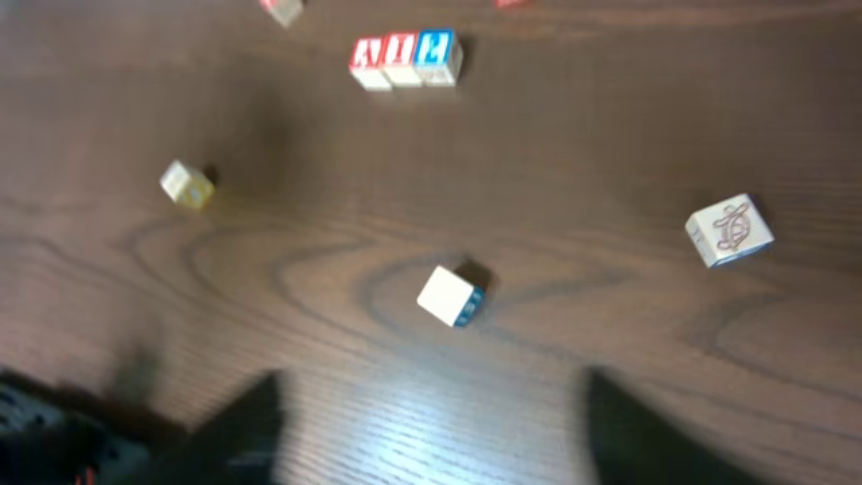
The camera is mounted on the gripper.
The block at (725, 228) sits on which side of the fingers, left or right? right
How far does the block at (725, 228) lie from the point of view of this shot? Use meters. 0.245 m
